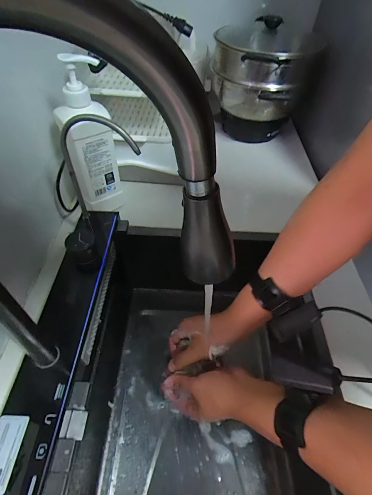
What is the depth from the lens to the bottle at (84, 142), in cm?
51.1
